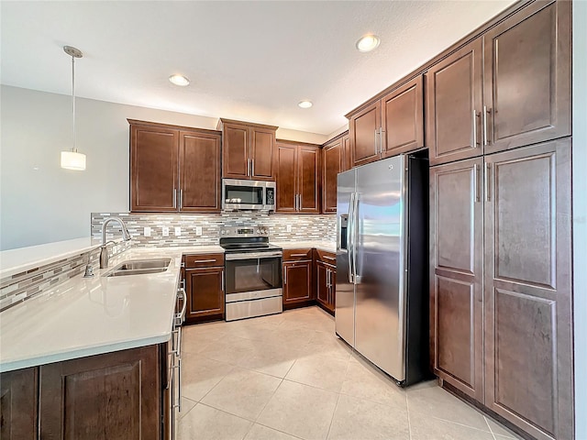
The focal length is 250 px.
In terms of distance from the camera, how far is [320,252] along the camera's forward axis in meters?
3.54

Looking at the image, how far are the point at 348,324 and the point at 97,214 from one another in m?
3.21

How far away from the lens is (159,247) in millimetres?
3330

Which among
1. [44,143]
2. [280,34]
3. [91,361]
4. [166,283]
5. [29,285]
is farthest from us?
[44,143]

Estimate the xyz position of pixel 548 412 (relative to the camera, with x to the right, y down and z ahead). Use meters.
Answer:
(1.33, 1.01, 1.32)

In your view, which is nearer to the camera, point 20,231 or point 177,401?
point 177,401

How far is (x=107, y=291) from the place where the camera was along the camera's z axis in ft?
4.74

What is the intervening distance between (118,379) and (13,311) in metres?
0.66

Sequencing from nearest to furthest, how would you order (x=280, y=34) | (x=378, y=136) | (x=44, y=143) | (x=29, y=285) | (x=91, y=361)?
(x=91, y=361) < (x=29, y=285) < (x=280, y=34) < (x=378, y=136) < (x=44, y=143)

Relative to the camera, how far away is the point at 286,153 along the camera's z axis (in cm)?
386

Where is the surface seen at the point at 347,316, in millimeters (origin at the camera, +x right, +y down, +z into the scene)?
(543, 980, 2559)

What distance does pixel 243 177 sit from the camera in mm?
3461

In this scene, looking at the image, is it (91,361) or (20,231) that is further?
(20,231)

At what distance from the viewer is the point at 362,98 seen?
3.03m

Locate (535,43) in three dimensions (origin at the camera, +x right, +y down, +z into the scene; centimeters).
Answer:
(130, -95, 136)

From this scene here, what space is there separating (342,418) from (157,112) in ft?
12.7

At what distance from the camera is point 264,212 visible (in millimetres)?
3926

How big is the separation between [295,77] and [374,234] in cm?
175

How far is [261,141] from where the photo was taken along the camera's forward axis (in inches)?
140

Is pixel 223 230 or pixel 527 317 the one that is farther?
pixel 223 230

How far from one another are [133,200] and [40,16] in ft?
5.76

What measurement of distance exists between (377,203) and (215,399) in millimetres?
1953

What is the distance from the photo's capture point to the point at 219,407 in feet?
5.74
